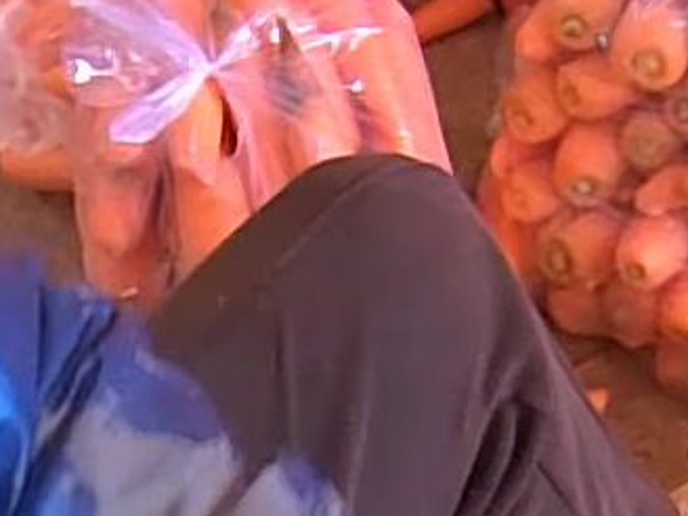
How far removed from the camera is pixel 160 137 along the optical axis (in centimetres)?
71.5

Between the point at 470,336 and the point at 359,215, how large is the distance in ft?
0.207

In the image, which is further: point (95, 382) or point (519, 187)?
point (519, 187)

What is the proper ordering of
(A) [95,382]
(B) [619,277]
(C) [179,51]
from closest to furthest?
(A) [95,382], (C) [179,51], (B) [619,277]

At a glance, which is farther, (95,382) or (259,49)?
(259,49)

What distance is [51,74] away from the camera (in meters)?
1.049

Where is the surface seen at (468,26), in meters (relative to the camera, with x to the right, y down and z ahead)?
(0.119, -0.222, 1.176)

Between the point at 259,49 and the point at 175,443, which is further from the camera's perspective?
the point at 259,49

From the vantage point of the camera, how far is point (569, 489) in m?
0.537

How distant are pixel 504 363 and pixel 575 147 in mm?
406

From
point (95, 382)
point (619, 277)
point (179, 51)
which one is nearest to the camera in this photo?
point (95, 382)

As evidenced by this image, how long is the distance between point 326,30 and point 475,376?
0.342 meters

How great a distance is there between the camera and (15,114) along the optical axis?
1.079m

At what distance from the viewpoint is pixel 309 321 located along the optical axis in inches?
17.99

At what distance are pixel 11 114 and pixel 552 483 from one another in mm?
702

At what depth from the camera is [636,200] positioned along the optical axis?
0.831 metres

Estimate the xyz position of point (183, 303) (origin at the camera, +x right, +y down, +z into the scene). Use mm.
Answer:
(-62, 17, 483)

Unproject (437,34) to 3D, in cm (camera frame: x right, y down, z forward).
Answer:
(9.0, -21.5, 118.6)

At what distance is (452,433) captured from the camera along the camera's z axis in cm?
48.0

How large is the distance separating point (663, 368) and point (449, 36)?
0.433 m

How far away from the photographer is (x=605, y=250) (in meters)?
0.868

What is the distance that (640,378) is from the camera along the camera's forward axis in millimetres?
920

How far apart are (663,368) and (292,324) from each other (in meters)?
0.494
